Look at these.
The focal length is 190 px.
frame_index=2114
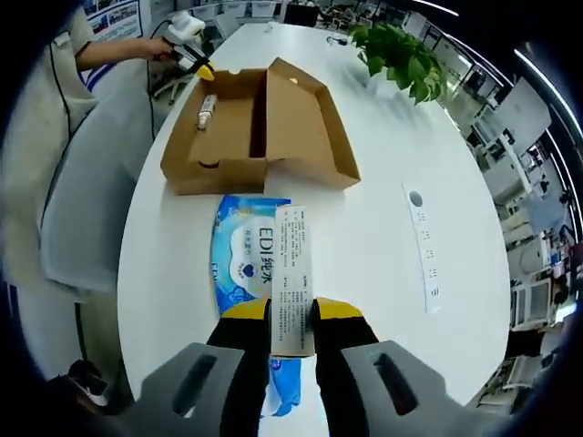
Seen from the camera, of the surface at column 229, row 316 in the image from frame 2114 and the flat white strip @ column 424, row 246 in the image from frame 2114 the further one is the flat white strip @ column 424, row 246 in the image from frame 2114.
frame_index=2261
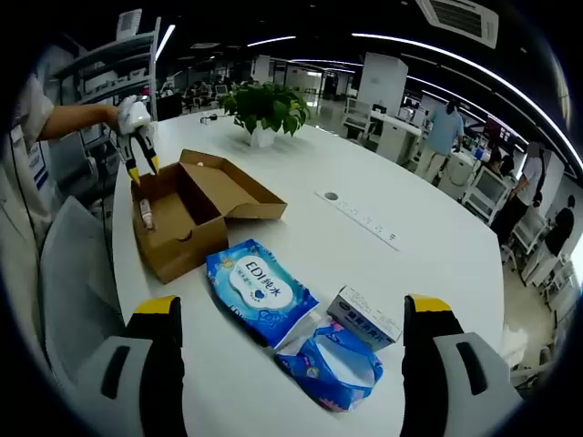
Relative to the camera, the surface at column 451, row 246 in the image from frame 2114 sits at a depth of 33.8 cm.
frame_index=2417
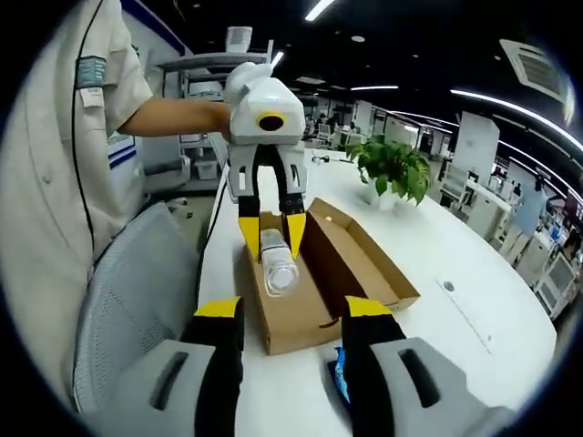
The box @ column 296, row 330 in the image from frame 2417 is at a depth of 20.2 cm.
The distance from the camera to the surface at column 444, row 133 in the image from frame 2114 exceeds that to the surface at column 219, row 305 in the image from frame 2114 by 35.0 cm.
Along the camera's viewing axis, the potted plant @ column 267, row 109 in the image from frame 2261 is 66.5 cm out.
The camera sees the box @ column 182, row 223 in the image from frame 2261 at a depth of 40.2 cm.
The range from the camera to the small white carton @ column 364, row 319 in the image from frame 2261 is 22.7 cm.
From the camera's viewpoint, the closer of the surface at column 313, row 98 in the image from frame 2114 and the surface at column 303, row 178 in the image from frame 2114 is the surface at column 303, row 178 in the image from frame 2114.
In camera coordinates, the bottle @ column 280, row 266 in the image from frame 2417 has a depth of 14.4 cm.
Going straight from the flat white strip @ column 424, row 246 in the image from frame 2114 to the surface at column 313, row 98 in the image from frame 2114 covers 42.4 cm.
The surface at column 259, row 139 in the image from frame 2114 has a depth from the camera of 36.1 cm.
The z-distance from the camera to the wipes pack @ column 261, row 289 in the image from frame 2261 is 26.9 cm.
